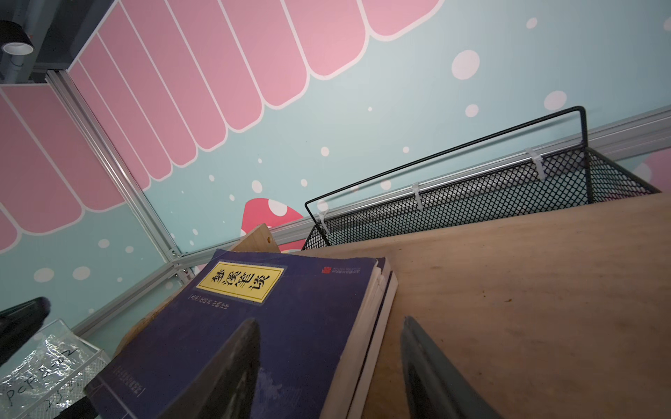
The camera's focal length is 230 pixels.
Where does the navy book located at column 311, row 301 sit laterally compared with the fingertips? Roughly is fine.
=> 10 mm left.
How far must you still advance to be level with the navy book located at column 311, row 301? Roughly is fine.
=> 48 mm.
